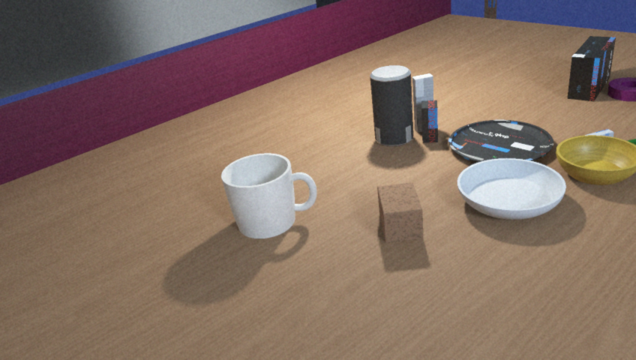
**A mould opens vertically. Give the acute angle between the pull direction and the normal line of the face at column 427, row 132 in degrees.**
90 deg

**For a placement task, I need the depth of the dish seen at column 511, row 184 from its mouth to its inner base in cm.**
2.2 centimetres

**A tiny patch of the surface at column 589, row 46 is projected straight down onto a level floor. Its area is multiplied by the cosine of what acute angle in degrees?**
0 deg

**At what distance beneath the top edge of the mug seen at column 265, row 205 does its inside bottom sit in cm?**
7.9 centimetres

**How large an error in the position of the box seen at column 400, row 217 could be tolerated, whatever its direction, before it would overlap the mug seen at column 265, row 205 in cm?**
8.1 centimetres

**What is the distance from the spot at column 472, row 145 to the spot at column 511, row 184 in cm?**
14.0 centimetres

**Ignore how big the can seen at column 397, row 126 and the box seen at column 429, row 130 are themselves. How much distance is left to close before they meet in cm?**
1.5 centimetres

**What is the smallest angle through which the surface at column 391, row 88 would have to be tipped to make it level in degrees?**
90 deg

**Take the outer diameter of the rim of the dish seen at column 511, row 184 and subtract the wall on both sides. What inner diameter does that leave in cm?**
12.7 centimetres

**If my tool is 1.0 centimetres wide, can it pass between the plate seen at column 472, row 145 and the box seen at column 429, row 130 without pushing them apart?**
yes

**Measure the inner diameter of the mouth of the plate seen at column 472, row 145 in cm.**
14.8 centimetres

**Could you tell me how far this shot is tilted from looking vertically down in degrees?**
61 deg

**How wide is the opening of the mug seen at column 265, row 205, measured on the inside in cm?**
8.5 centimetres

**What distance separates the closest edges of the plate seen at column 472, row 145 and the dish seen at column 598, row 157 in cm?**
2.2 centimetres

